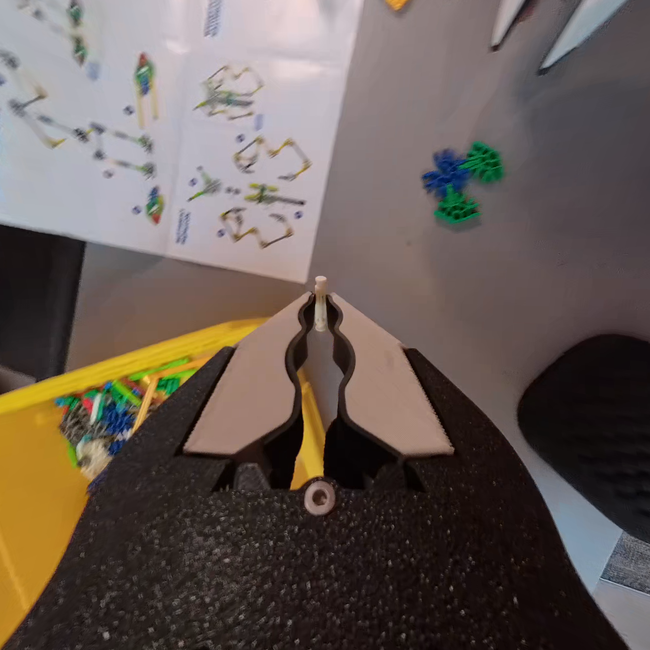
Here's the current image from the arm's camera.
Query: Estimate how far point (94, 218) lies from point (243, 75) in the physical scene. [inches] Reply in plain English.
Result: distance from point (243, 75) to point (94, 218) is roughly 7.4 inches
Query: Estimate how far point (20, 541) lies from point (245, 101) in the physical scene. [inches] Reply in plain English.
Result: distance from point (245, 101) to point (20, 541) is roughly 17.6 inches
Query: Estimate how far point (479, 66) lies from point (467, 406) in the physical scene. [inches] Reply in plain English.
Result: distance from point (467, 406) to point (479, 66) is roughly 11.6 inches
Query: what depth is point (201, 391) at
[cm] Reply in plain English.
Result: Point (201, 391) sits 7.9 centimetres from the camera.
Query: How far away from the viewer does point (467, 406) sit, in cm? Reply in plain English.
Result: Measured from the camera, point (467, 406) is 7.5 centimetres away.
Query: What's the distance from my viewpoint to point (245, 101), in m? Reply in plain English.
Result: In camera coordinates, point (245, 101) has a depth of 0.250 metres.
